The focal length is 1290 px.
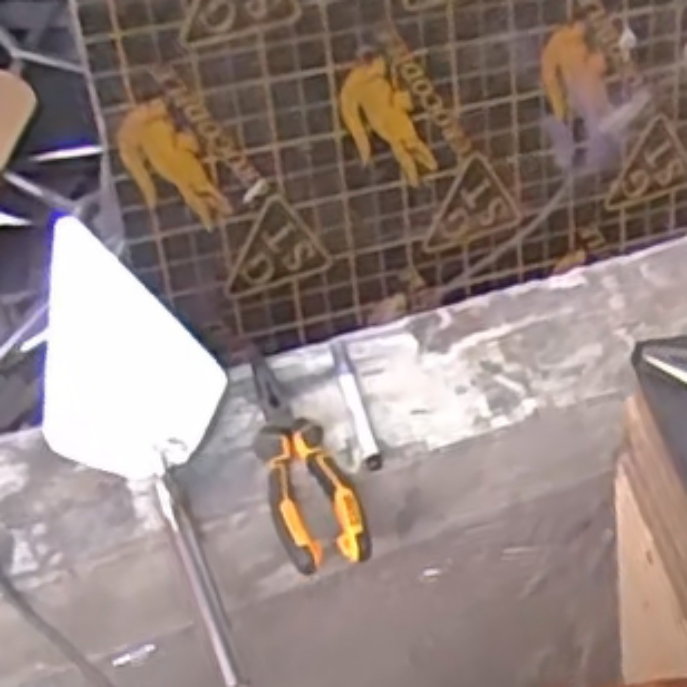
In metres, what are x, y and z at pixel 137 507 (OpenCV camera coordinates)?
(-0.140, 0.112, 0.883)

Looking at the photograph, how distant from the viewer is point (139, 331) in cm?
90.8

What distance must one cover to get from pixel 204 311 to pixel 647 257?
36.9 centimetres

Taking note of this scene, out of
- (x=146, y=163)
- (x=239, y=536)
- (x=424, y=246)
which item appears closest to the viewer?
(x=239, y=536)

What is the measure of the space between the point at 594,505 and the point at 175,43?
460 millimetres

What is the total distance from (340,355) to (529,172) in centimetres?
24.6

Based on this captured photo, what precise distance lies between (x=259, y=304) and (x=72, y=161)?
67.4 centimetres

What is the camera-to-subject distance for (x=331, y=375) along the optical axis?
0.97 m

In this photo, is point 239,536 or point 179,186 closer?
point 239,536

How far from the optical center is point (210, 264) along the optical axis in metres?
1.04

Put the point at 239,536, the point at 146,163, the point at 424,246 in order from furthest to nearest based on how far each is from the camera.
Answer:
the point at 424,246 > the point at 146,163 > the point at 239,536

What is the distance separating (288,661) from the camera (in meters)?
0.88

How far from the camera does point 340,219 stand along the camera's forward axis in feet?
3.47

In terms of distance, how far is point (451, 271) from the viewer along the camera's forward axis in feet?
3.67

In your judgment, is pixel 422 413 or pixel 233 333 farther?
pixel 233 333

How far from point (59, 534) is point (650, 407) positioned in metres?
0.41

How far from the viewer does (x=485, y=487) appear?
0.96 m

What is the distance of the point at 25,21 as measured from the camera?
5.245 feet

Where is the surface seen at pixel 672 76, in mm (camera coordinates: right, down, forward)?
(280, -226, 1110)

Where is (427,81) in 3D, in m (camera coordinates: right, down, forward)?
(0.066, -0.203, 1.034)

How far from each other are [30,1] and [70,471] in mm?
881

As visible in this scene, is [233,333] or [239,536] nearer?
[239,536]

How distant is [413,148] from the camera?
3.457 feet
